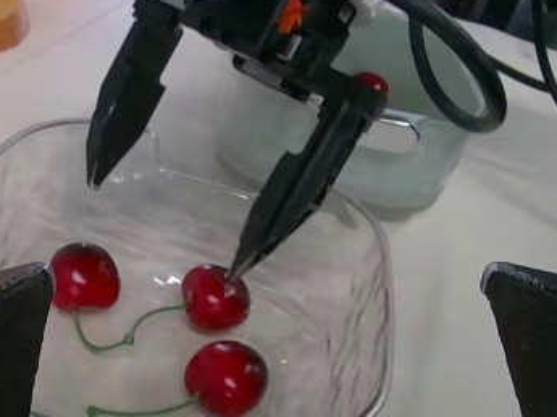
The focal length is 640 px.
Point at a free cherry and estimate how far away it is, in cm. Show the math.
Position in the image: (228, 374)
Endpoints: (200, 351), (256, 407)
Size in the image = sqrt((256 - 200)**2 + (407 - 351)**2) = 79 px
True size ~ 3.1 cm
Distance = focal length * true size / size in the image = 640 * 3.1 / 79 = 25.1 cm
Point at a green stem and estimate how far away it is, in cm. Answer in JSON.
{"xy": [131, 336], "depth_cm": 28.1}
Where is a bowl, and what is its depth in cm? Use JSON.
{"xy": [320, 324], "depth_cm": 31.2}
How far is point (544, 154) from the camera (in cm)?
49.1
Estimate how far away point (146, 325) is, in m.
0.288
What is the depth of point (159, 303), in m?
0.300
